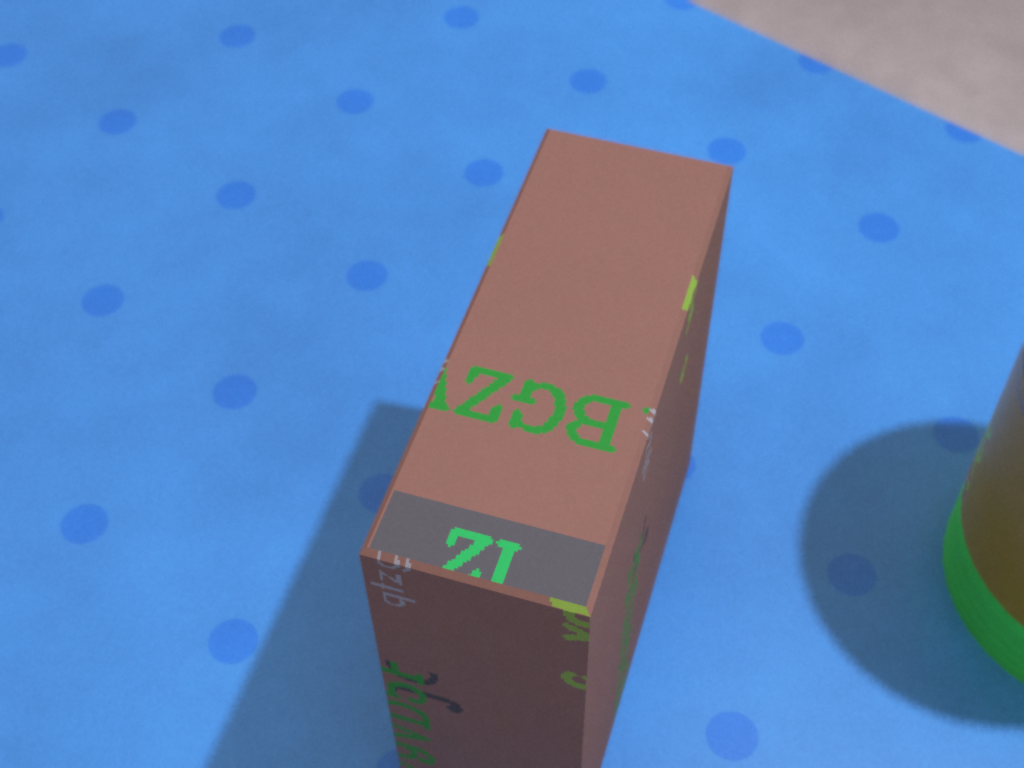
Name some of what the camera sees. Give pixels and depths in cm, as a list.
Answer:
- box (549, 463): 18.3 cm

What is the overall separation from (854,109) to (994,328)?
0.234 ft

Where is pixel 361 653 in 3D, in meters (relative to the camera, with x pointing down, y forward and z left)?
(0.048, 0.257, 0.027)

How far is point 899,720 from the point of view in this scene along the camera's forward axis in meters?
0.248

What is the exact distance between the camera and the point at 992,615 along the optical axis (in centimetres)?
24.8

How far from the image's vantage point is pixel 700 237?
8.15 inches

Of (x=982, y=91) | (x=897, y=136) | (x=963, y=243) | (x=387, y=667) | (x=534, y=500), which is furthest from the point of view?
(x=982, y=91)

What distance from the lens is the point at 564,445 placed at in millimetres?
185

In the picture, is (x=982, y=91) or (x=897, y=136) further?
(x=982, y=91)

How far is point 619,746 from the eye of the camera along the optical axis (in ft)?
0.805

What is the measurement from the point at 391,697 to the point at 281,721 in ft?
0.161

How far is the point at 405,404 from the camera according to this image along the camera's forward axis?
0.955 feet

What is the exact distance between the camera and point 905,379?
293 millimetres

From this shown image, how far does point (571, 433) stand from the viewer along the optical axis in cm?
18.6

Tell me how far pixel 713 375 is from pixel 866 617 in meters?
0.061

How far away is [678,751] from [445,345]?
10.0cm

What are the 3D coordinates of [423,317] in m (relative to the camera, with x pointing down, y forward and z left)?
(-0.014, 0.305, 0.019)

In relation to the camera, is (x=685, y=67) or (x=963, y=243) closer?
(x=963, y=243)
